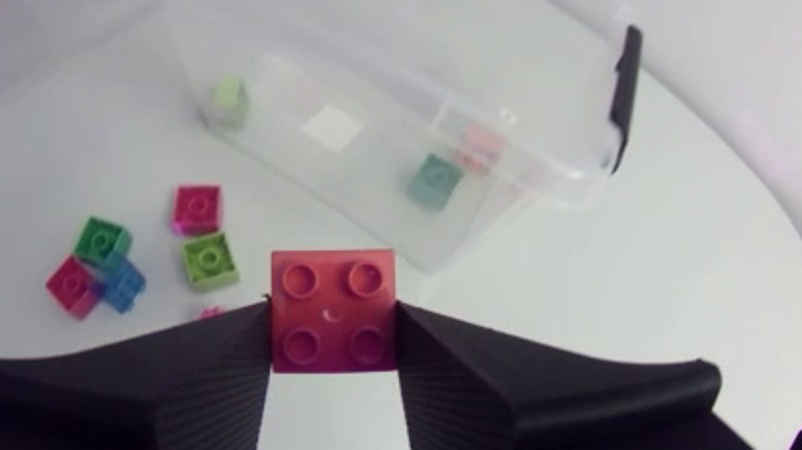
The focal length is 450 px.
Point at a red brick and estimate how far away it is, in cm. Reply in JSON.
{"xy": [333, 308], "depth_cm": 10.1}
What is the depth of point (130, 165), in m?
0.336
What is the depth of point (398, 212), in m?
0.273
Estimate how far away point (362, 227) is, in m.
0.328
